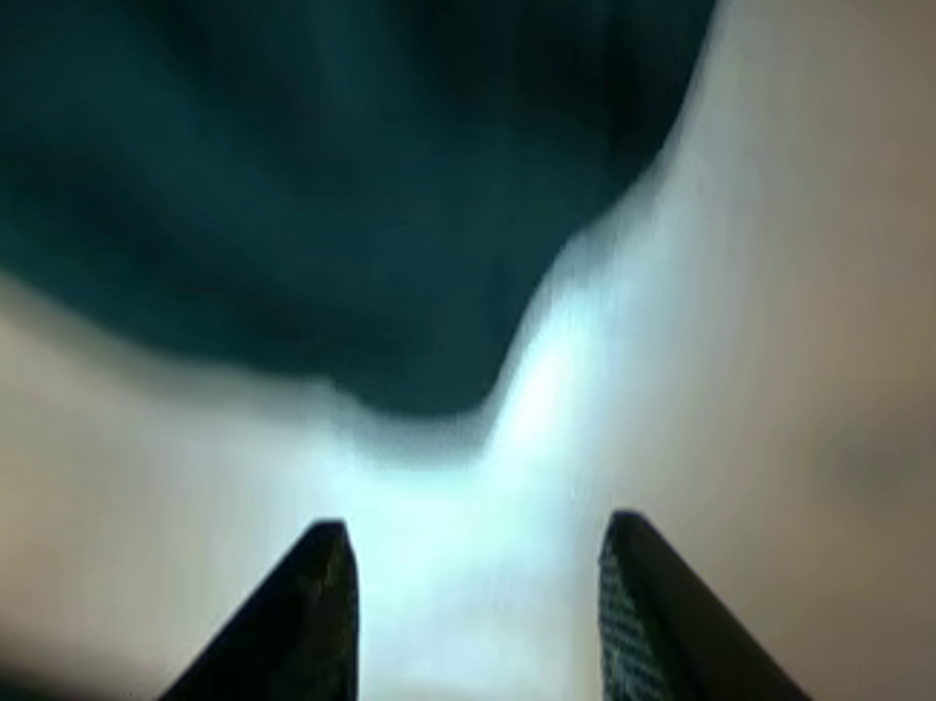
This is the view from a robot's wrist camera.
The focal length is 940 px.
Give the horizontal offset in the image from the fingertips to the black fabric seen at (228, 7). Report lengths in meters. 0.040 meters to the left.
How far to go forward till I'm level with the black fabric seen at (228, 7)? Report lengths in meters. 0.081 meters.
